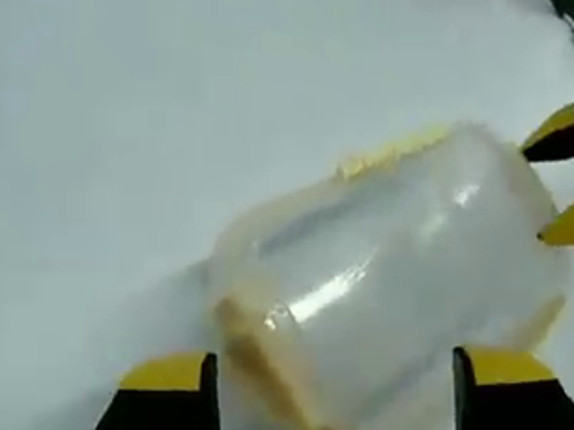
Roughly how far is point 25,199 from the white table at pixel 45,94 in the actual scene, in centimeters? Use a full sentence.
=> The direct distance between point 25,199 and the white table at pixel 45,94 works out to 6.8 cm.
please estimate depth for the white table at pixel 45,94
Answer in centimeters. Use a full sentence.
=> The camera's distance to the white table at pixel 45,94 comes out to 19.9 cm.
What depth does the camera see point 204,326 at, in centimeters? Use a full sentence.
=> The range from the camera to point 204,326 is 18.4 cm.
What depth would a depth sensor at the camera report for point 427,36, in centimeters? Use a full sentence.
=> The depth of point 427,36 is 34.5 cm.
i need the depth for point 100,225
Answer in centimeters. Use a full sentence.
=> Point 100,225 has a depth from the camera of 18.6 cm.
